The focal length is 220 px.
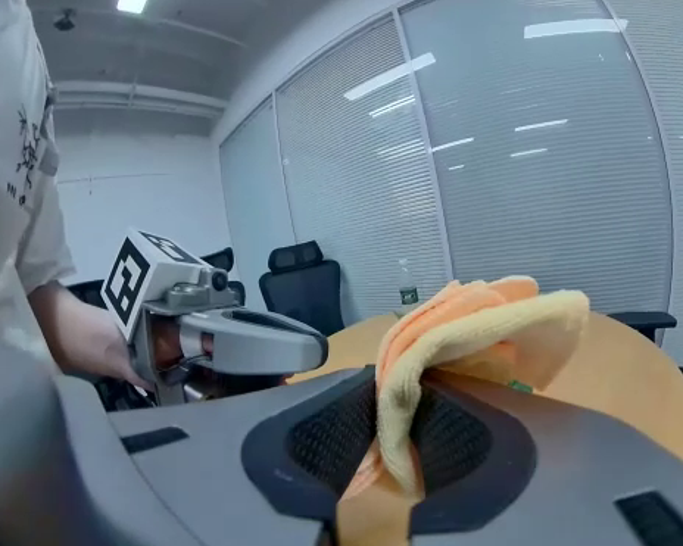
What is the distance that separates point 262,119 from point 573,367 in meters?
2.322

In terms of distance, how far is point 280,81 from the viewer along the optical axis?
55.71 inches

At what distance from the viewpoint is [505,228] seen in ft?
2.613

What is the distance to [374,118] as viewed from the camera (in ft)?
3.430

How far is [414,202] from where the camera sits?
40.48 inches

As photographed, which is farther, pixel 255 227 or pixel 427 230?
pixel 255 227

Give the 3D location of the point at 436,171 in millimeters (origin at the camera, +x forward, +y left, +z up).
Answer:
(925, -438, 487)

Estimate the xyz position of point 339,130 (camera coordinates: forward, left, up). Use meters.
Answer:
(1.203, 0.044, 0.854)

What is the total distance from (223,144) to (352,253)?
2.003m

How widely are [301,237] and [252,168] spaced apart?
0.854 m

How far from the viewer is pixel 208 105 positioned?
1.892m

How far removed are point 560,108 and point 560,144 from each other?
175 mm

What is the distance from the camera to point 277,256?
4.727 ft

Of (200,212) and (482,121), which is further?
(200,212)

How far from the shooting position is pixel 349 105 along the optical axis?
1.121 meters

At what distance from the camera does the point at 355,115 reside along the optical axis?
1.113m

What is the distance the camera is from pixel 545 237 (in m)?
0.692

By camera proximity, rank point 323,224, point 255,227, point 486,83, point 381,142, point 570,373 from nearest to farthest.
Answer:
point 570,373 → point 486,83 → point 381,142 → point 323,224 → point 255,227

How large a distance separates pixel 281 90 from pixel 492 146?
5.261 ft

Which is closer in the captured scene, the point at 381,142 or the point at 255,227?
the point at 381,142

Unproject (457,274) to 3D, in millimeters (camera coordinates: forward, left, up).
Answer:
(988, -559, -14)

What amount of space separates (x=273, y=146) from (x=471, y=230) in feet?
5.151

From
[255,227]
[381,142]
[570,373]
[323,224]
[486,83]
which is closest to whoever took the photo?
[570,373]
